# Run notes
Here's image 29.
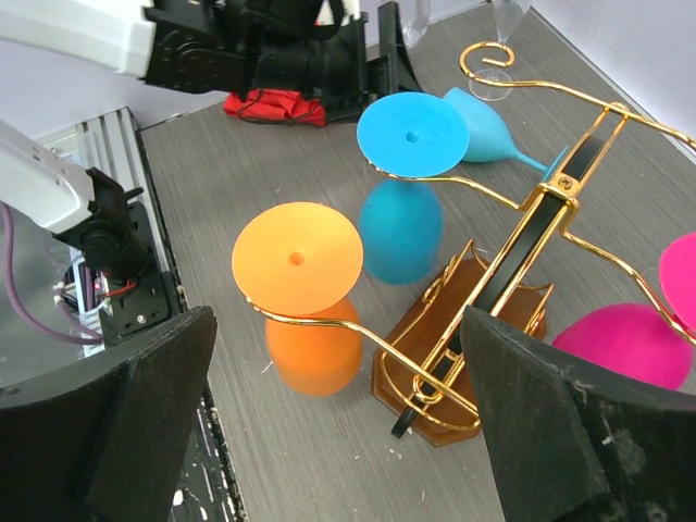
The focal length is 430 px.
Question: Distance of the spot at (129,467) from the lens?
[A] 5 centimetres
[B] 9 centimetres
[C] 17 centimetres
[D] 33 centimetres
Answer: [B] 9 centimetres

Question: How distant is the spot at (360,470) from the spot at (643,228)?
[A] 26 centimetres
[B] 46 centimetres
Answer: [B] 46 centimetres

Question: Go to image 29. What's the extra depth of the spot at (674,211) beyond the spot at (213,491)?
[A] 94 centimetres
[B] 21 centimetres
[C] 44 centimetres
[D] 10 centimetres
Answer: [D] 10 centimetres

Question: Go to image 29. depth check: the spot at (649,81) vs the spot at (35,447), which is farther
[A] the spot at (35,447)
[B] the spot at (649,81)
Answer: [B] the spot at (649,81)

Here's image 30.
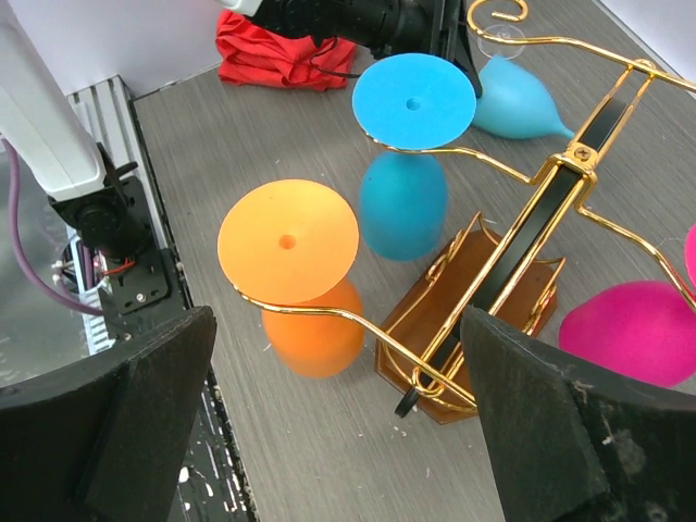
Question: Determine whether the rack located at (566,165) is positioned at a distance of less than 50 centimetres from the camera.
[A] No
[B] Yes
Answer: [B] Yes

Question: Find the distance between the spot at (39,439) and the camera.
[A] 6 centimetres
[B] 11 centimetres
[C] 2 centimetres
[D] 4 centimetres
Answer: [A] 6 centimetres

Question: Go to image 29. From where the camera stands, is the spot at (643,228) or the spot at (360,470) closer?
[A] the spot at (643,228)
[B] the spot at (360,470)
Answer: [B] the spot at (360,470)

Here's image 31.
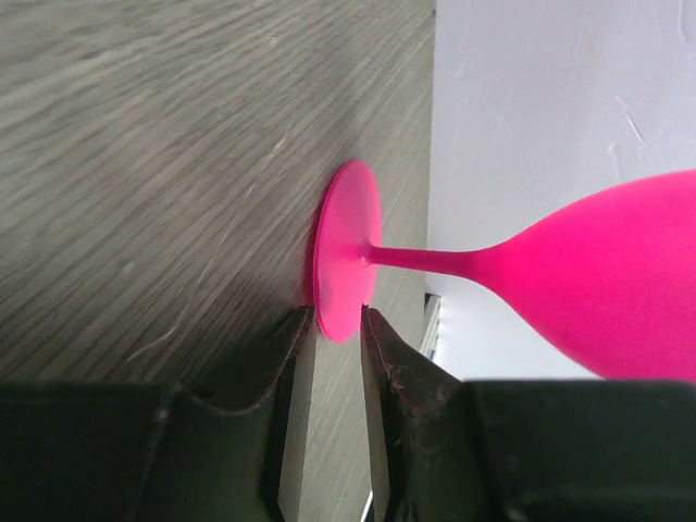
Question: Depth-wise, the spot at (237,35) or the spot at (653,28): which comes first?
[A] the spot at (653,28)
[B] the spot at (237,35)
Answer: [B] the spot at (237,35)

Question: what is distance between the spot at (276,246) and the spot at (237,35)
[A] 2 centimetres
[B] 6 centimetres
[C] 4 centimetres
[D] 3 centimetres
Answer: [B] 6 centimetres

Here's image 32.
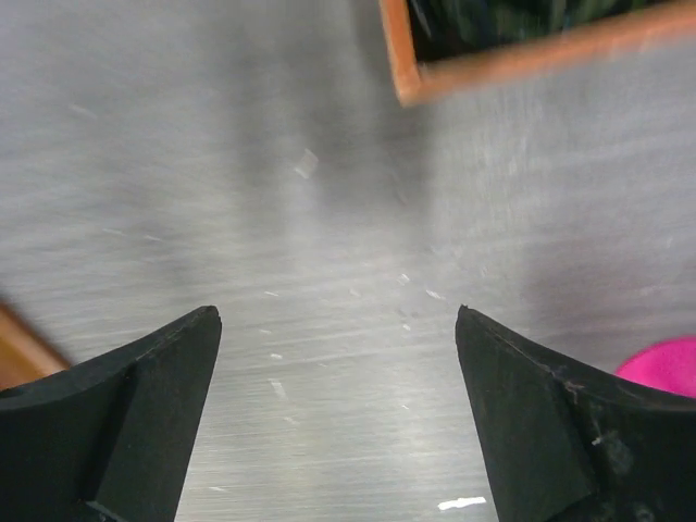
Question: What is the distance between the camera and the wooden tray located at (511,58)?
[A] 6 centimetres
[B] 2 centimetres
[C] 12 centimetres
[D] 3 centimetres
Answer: [C] 12 centimetres

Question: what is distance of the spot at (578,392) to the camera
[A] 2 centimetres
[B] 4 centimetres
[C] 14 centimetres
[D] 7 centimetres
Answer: [D] 7 centimetres

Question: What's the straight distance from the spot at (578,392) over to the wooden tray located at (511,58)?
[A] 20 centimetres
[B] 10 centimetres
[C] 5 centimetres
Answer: [B] 10 centimetres

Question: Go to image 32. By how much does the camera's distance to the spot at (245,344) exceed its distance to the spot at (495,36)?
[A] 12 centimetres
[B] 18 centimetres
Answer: [A] 12 centimetres

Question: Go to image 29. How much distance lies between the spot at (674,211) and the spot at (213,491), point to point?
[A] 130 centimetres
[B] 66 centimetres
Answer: [B] 66 centimetres

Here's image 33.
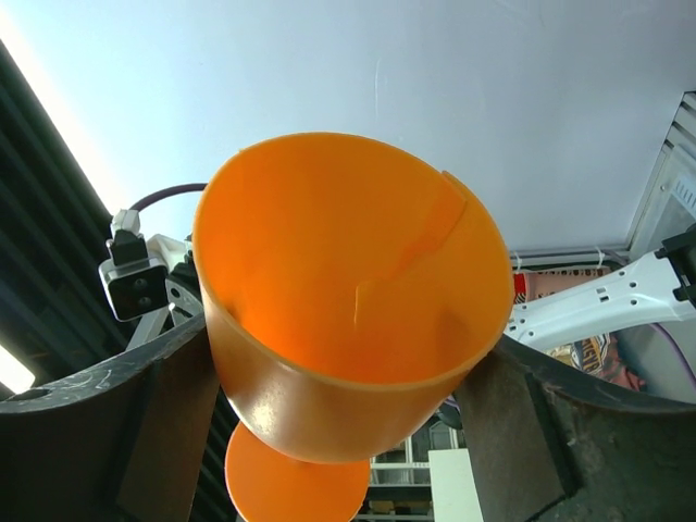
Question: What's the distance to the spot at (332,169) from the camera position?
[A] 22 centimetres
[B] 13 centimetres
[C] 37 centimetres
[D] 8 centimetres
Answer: [B] 13 centimetres

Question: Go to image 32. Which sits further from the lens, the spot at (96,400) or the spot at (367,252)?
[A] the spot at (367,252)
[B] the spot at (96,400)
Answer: [A] the spot at (367,252)

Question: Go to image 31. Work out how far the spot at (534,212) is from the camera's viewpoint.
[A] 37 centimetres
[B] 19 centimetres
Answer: [A] 37 centimetres

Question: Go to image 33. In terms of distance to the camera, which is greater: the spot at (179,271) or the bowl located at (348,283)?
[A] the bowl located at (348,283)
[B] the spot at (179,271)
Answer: [B] the spot at (179,271)

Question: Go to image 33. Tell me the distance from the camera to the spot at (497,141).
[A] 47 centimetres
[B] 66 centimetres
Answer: [B] 66 centimetres

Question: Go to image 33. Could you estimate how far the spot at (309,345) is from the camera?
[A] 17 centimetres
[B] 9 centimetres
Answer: [A] 17 centimetres

